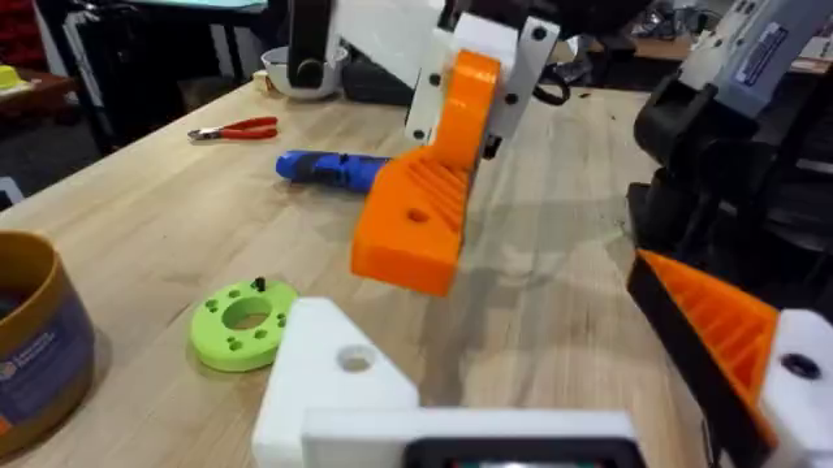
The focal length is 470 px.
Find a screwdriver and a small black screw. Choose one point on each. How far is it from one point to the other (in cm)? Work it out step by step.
Screwdriver: pixel (332, 165), depth ≈ 56.3 cm
Small black screw: pixel (257, 282), depth ≈ 39.7 cm
Offset in the image plane ≈ 12.9 cm
Depth offset = 56.3 − 39.7 = 16.6 cm
Straight-line distance = √(offset in the image plane² + depth offset²) = √(12.9² + 16.6²) = 21.0 cm
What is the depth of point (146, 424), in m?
0.319
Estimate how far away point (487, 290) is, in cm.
42.7
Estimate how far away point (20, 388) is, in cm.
28.2
